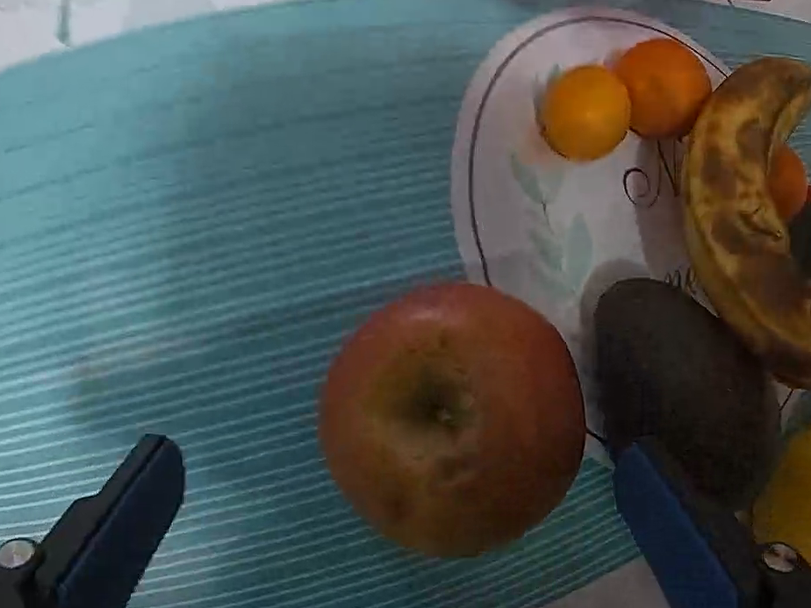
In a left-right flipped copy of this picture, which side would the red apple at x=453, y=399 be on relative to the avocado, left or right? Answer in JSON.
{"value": "right"}
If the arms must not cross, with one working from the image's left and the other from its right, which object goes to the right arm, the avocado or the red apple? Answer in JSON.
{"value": "the avocado"}
